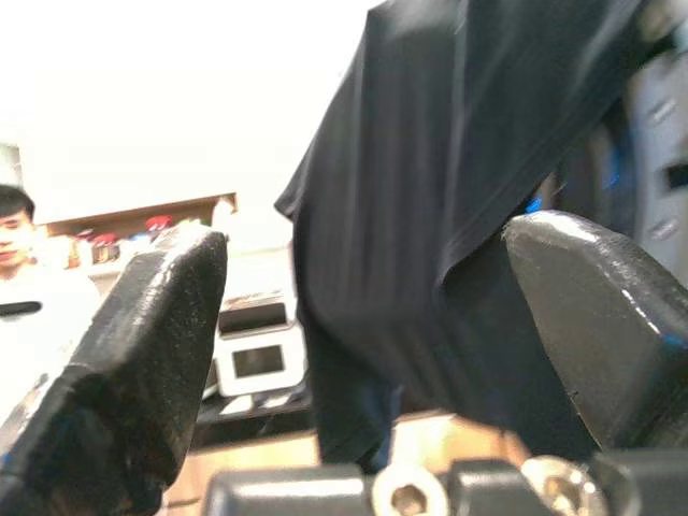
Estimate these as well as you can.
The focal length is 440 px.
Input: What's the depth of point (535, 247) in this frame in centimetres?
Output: Approximately 8.9 centimeters.
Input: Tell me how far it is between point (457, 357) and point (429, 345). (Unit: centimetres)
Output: About 3.2 centimeters apart.
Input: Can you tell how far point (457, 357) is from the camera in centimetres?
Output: 37.6 centimeters.
